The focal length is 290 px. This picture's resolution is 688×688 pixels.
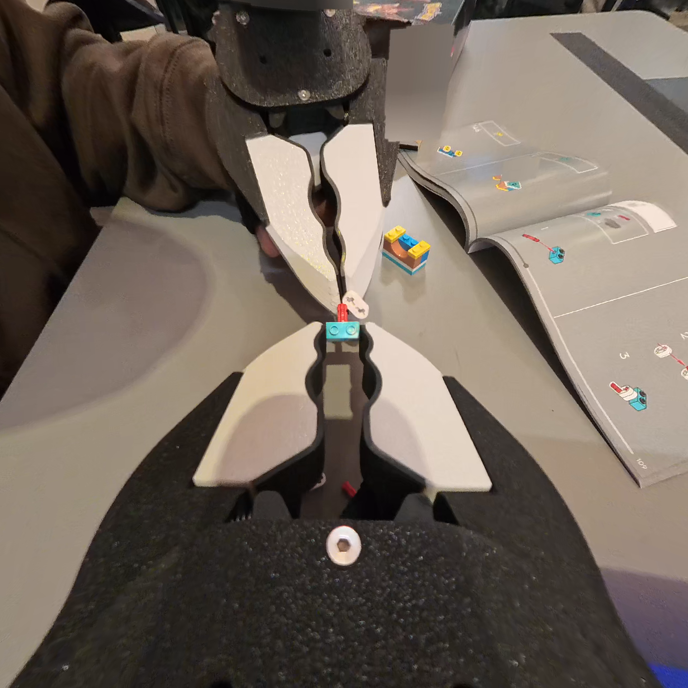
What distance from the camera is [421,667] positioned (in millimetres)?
38

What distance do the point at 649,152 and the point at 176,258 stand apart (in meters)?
0.469

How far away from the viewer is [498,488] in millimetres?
64

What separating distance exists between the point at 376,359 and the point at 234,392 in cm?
4.8

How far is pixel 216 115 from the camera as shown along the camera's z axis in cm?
13.6

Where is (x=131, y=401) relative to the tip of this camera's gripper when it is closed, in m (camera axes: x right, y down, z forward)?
(-0.133, 0.044, 0.036)

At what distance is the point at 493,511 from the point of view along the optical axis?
0.195 feet

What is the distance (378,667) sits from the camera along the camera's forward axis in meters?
0.038

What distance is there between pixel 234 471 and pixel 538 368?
18.9cm

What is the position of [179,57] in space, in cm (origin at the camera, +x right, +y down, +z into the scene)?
(-11.4, -19.9, 20.1)

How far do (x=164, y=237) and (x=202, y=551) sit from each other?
10.96 inches

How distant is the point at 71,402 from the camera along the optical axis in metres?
0.181

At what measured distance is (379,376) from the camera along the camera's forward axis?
0.311ft

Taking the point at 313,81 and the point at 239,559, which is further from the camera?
the point at 313,81

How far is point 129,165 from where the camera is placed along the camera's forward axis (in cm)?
25.1

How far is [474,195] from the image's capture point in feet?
0.754

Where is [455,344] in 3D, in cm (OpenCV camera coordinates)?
(7.5, 0.1, 19.3)

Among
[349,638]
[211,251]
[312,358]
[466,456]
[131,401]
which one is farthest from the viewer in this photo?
[211,251]

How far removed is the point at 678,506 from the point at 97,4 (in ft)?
2.071

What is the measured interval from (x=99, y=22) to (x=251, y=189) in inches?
15.91

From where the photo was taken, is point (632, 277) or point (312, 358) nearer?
point (312, 358)

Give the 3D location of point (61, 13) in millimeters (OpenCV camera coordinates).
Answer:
(-225, -263, 230)

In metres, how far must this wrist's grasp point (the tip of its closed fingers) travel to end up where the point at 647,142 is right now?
0.410

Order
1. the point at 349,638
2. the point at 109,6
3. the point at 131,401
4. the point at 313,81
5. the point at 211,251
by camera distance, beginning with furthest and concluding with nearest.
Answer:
the point at 109,6
the point at 211,251
the point at 131,401
the point at 313,81
the point at 349,638

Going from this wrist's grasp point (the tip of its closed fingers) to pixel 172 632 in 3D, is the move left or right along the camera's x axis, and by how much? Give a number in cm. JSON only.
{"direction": "left", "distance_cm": 2.4}

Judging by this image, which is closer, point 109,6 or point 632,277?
point 632,277

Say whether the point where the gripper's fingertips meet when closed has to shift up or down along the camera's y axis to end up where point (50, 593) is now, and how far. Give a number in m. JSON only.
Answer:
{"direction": "down", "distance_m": 0.124}
